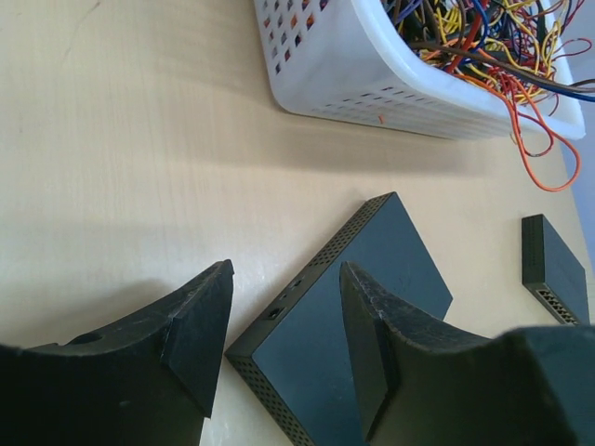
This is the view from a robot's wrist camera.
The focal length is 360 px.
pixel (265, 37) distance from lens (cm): 22
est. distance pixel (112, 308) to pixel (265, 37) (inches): 7
